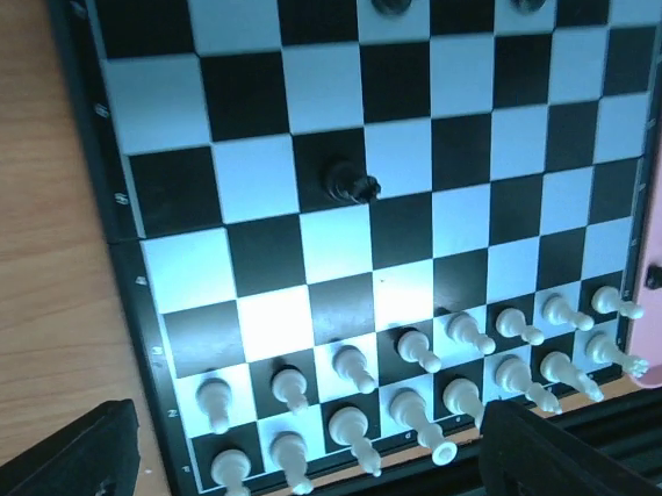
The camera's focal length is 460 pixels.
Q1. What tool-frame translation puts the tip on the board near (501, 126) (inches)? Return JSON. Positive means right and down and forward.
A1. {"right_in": 3.5, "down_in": -1.7, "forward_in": 5.7}

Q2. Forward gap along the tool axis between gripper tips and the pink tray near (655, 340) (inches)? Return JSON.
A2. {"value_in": 7.4}

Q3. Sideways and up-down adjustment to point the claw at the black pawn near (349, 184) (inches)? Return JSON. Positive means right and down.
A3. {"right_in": 0.6, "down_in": -1.0}

